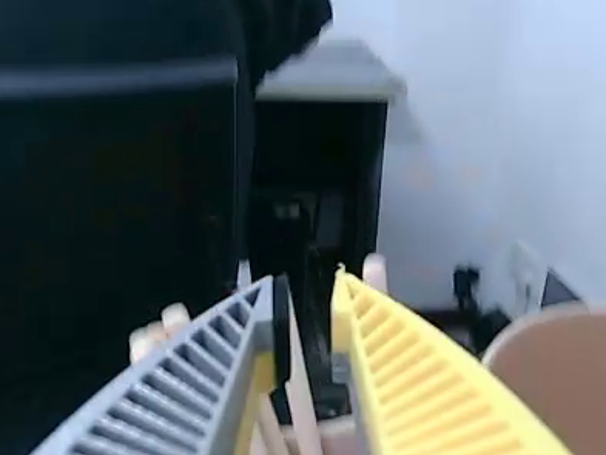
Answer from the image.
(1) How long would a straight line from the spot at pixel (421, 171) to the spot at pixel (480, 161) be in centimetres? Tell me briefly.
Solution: Approximately 10.7 cm.
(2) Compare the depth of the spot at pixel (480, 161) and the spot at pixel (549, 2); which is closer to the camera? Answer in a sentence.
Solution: The spot at pixel (549, 2) is closer.
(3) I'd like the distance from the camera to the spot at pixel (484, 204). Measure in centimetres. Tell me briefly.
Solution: About 126.8 cm from the camera.
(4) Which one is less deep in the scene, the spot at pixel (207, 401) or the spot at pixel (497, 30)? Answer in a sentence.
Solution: It looks like the spot at pixel (207, 401) is nearer.
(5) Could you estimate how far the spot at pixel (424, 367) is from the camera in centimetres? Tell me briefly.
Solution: Roughly 10.3 cm.
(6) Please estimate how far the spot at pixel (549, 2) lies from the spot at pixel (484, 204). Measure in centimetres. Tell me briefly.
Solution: About 39.9 cm apart.
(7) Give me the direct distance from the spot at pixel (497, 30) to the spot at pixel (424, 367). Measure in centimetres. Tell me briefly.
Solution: Just about 115.8 cm.
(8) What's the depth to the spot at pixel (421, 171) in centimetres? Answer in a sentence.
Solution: It's about 128.1 cm away.
